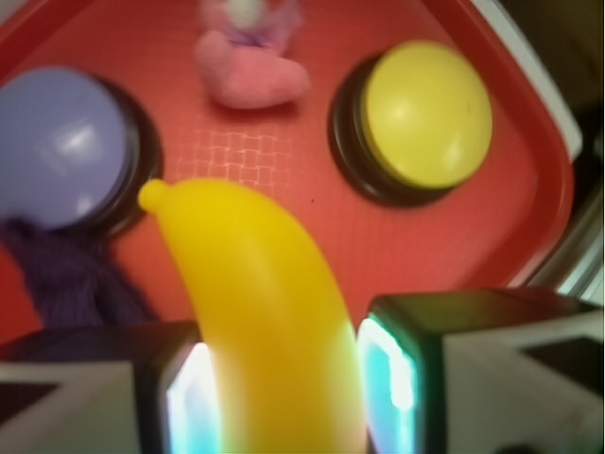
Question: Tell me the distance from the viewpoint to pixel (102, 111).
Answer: Somewhere near 123 millimeters.

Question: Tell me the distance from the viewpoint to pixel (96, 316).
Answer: Somewhere near 135 millimeters.

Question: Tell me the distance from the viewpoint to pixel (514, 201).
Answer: Somewhere near 194 millimeters.

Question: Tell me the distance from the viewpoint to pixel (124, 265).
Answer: Somewhere near 158 millimeters.

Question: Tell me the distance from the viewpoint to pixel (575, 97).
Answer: Somewhere near 206 millimeters.

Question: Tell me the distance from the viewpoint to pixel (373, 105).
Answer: Somewhere near 141 millimeters.

